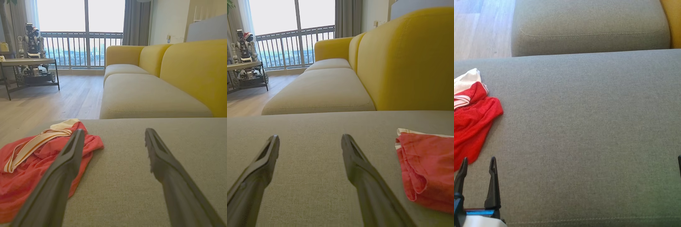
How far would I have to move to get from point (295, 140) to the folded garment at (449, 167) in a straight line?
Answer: Estimated: 11.0 in.
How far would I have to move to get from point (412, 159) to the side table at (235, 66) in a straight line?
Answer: Estimated: 92.1 in.
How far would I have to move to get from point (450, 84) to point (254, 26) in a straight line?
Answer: Estimated: 177.1 in.
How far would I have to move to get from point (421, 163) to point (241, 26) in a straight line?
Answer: Estimated: 179.8 in.
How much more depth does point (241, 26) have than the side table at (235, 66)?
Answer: Estimated 60.5 in.
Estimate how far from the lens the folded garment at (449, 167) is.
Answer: About 9.4 in from the camera.
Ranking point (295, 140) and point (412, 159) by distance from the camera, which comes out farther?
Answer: The more distant is point (295, 140).
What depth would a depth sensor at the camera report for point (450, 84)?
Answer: About 25.6 in from the camera.
